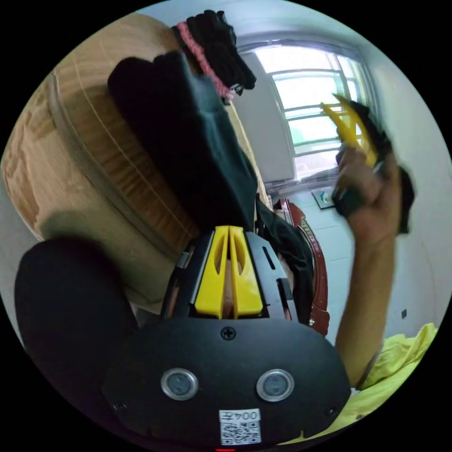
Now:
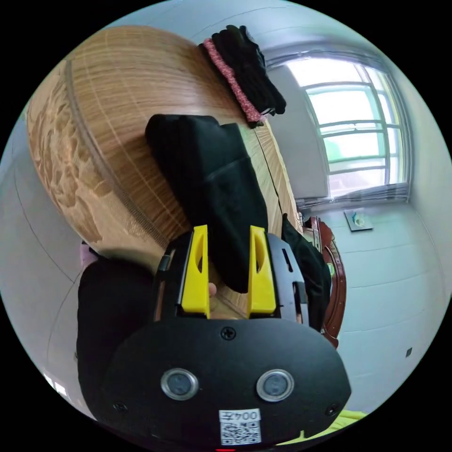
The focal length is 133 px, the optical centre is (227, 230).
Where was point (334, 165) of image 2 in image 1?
[299, 148]
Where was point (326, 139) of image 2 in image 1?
[290, 122]
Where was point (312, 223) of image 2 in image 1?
[282, 205]
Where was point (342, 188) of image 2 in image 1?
[307, 170]
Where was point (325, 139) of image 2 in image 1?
[290, 123]
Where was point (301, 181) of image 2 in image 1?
[267, 164]
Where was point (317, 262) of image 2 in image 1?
[296, 238]
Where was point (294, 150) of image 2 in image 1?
[259, 134]
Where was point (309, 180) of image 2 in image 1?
[275, 163]
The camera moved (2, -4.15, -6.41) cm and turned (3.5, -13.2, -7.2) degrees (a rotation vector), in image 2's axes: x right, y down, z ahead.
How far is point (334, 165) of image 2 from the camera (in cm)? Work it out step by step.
In image 1: (299, 148)
Lens distortion: too large to triangulate
Estimated depth: about 161.0 cm
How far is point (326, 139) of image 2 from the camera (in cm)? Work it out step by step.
In image 1: (290, 122)
Lens distortion: too large to triangulate
Estimated depth: about 139.5 cm
